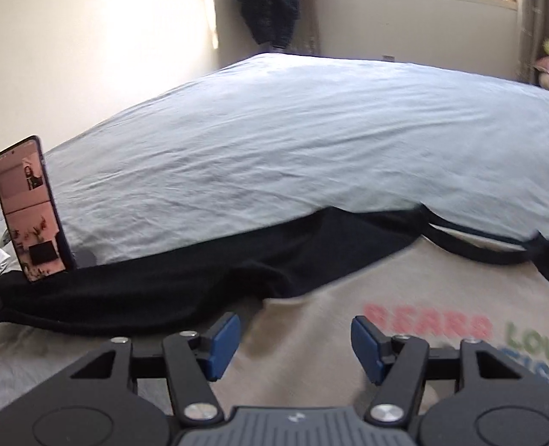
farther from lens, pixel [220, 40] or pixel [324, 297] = pixel [220, 40]
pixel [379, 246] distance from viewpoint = 0.310 m
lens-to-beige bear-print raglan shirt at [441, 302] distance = 0.243 m
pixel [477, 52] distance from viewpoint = 1.678 m
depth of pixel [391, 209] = 0.363 m
